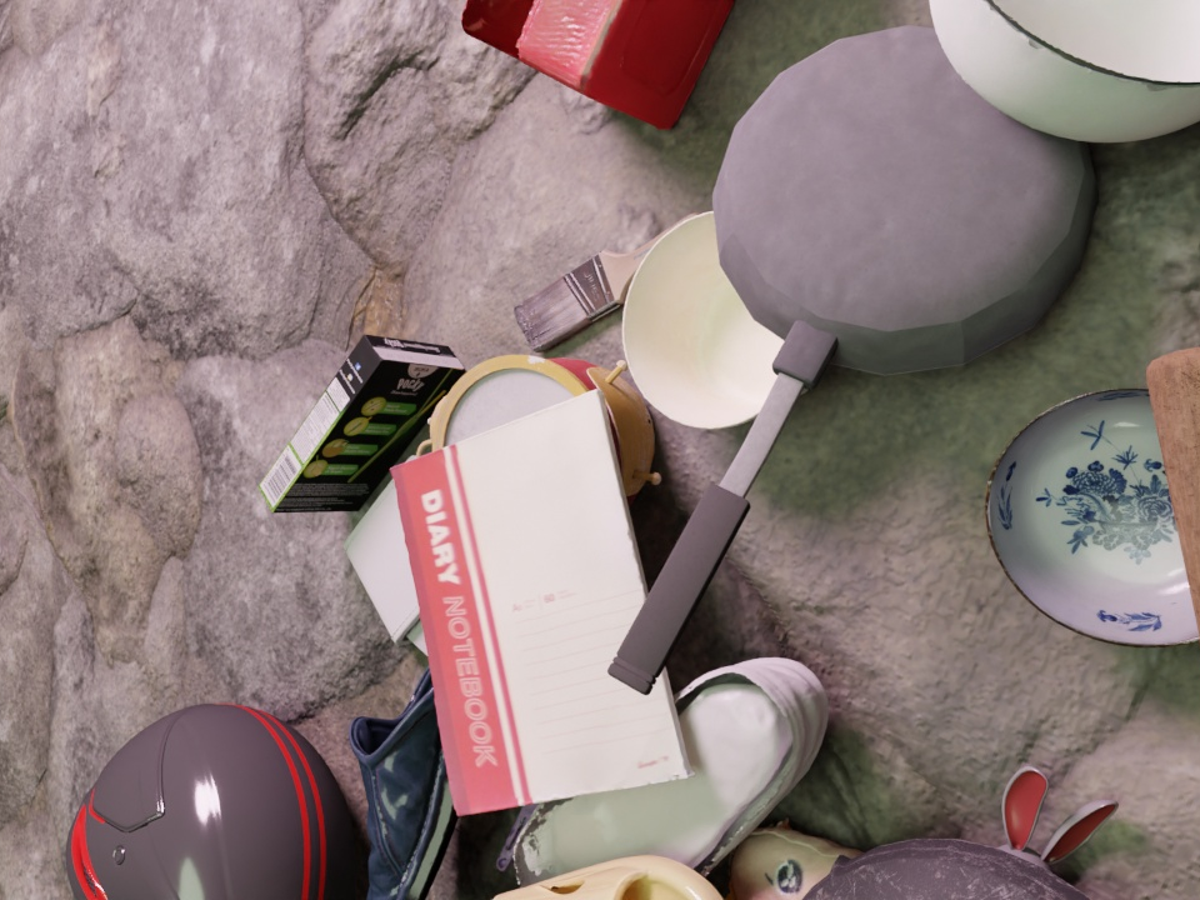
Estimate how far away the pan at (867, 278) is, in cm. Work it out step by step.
Endpoints: (610, 665), (1094, 205)
True span: about 31.0 cm
Apparent span = sqrt((1094 - 610)^2 + (665 - 205)^2) = 668 px
Focal length: about 1150 px
Depth = focal length * true span / apparent span = 1150 * 31.0 / 668 = 53.4 cm
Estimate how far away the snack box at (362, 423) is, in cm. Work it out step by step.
Endpoints: (421, 342), (298, 512)
True span: about 14.6 cm
Apparent span = sqrt((421 - 298)^2 + (512 - 342)^2) = 210 px
Depth = focal length * true span / apparent span = 1150 * 14.6 / 210 = 80.0 cm
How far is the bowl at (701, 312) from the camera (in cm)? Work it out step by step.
Endpoints: (652, 246), (749, 421)
True span: about 10.9 cm
Apparent span = sqrt((749 - 652)^2 + (421 - 246)^2) = 200 px
Depth = focal length * true span / apparent span = 1150 * 10.9 / 200 = 62.7 cm
